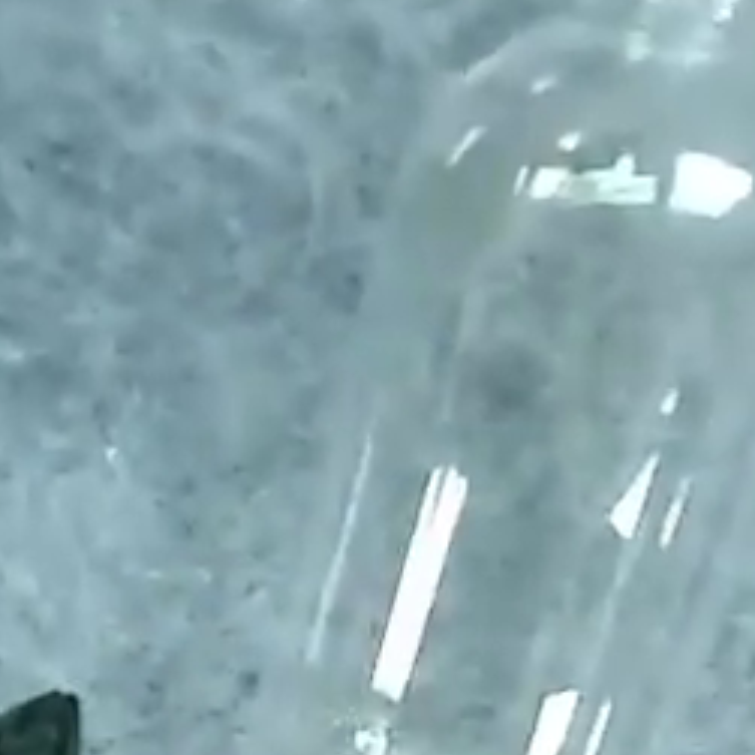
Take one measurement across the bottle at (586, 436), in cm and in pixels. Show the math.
Real size: about 4.8 cm
Edges: (354, 359), (745, 489)
Size in the image = sqrt((745 - 354)^2 + (489 - 359)^2) = 412 px
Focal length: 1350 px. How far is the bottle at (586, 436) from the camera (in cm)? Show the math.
Depth = focal length * real size / size in the image = 1350 * 4.8 / 412 = 15.7 cm
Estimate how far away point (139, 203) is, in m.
0.143
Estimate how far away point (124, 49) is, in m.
0.138
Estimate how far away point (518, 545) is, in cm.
15.6
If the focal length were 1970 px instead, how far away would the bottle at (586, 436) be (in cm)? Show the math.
Depth = focal length * real size / size in the image = 1970 * 4.8 / 412 = 23.0 cm
